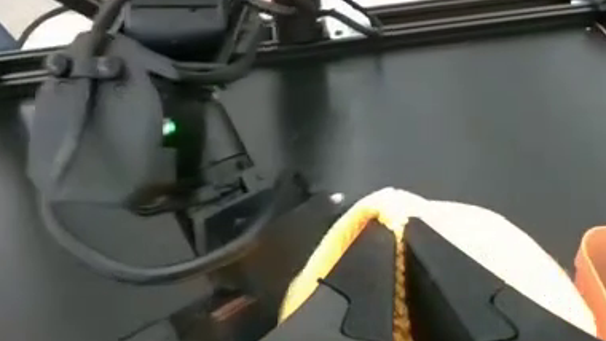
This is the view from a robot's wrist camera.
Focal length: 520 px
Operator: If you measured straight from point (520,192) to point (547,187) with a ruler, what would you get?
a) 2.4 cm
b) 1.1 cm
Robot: a)
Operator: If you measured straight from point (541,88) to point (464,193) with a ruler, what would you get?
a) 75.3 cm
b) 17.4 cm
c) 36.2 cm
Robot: b)
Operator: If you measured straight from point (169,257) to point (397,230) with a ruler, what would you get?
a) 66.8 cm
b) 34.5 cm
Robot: b)
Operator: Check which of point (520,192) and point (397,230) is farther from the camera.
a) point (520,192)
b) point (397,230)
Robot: a)
